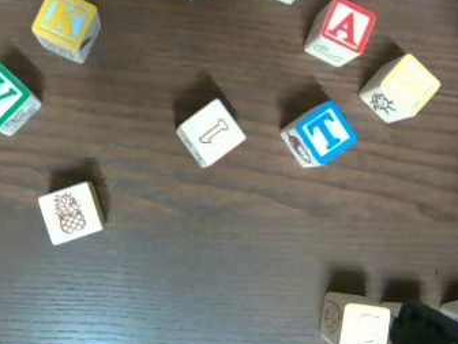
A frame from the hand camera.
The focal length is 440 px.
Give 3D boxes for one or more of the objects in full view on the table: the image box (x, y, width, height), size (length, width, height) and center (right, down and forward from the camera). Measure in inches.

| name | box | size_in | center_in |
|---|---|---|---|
| wooden letter block | [281, 101, 76, 67] | [1.3, 1.3, 1.2] | [2.2, -0.9, 11.7] |
| wooden letter block | [360, 55, 80, 68] | [1.3, 1.3, 1.2] | [4.3, -2.1, 12.2] |

